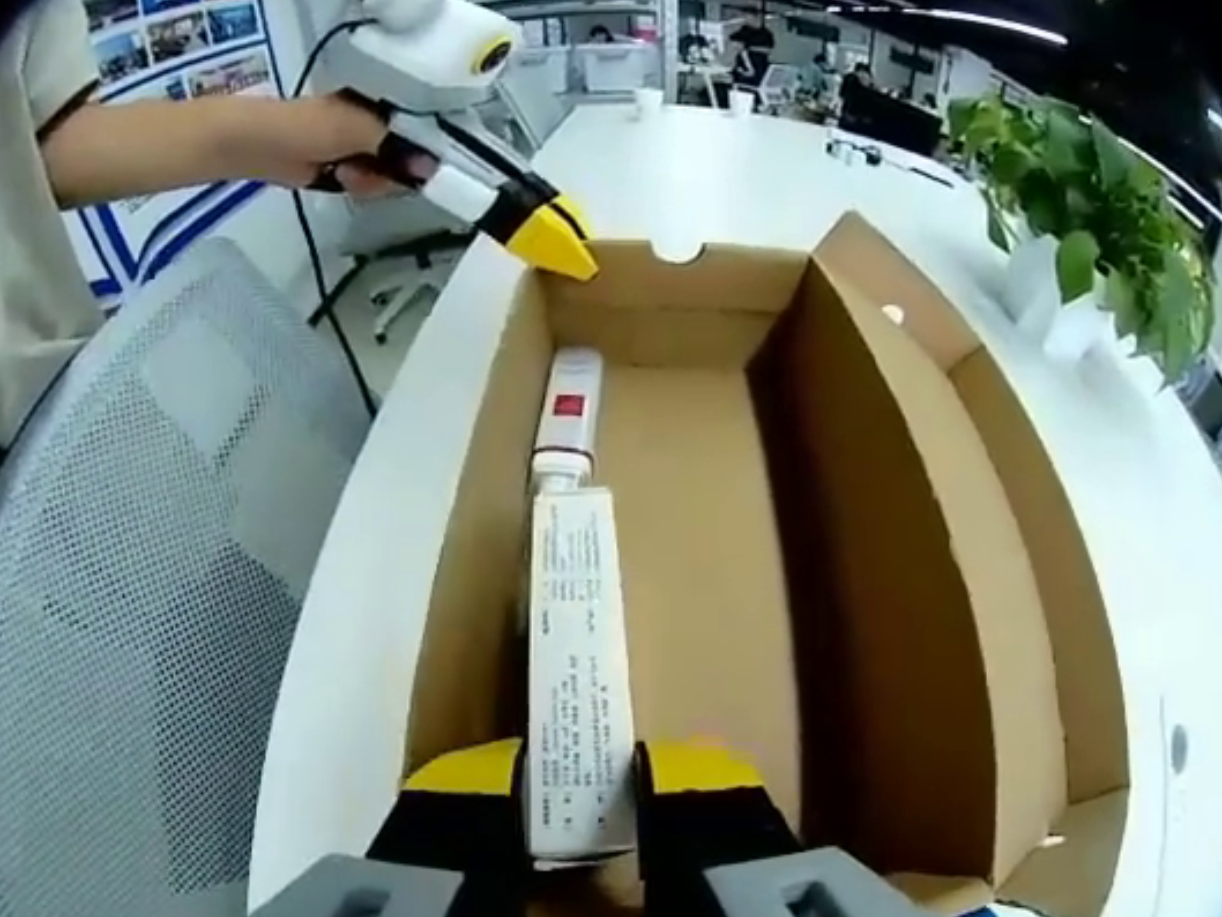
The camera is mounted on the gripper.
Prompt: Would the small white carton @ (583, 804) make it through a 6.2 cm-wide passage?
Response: yes

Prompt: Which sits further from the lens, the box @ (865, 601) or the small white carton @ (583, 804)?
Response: box

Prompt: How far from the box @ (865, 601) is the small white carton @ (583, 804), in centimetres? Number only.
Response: 13.3

